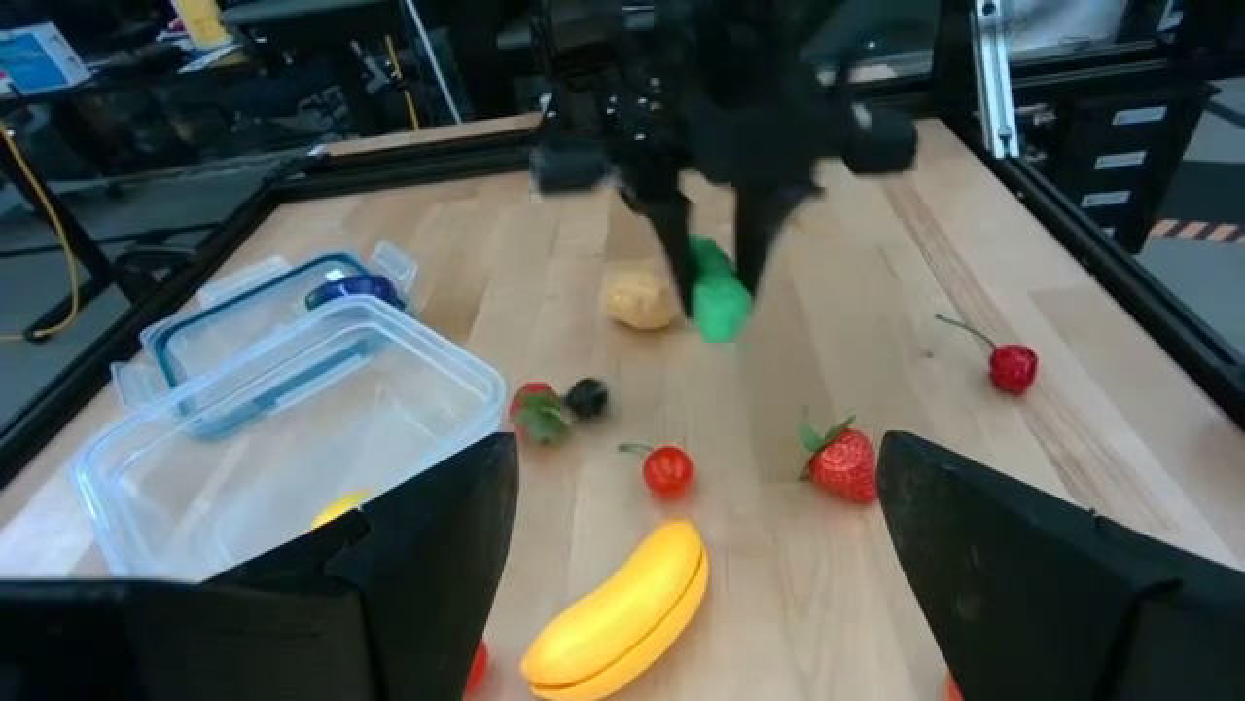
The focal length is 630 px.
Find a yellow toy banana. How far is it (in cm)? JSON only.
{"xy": [611, 633], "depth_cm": 24.0}
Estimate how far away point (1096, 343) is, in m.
0.36
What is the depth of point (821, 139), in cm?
25.0
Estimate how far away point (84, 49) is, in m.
1.75
